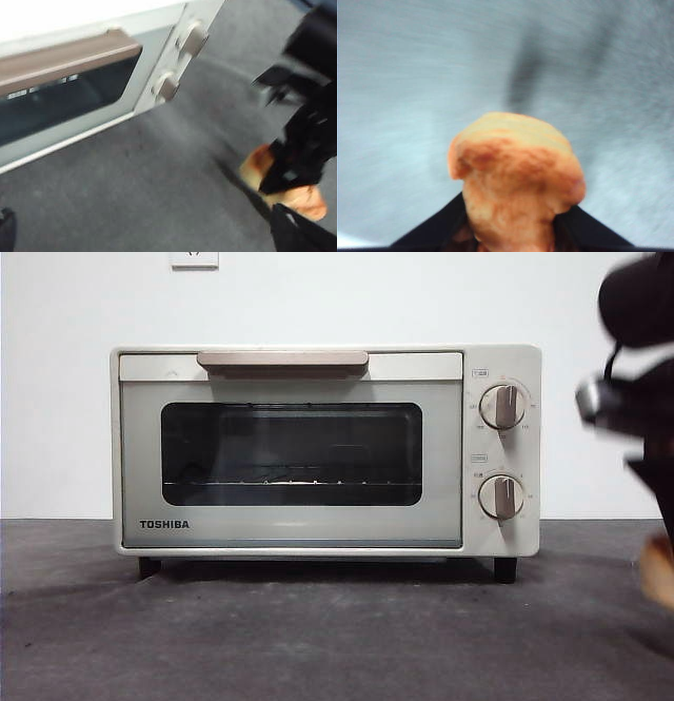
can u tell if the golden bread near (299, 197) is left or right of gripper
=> right
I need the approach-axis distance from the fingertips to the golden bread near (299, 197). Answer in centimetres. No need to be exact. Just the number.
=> 29
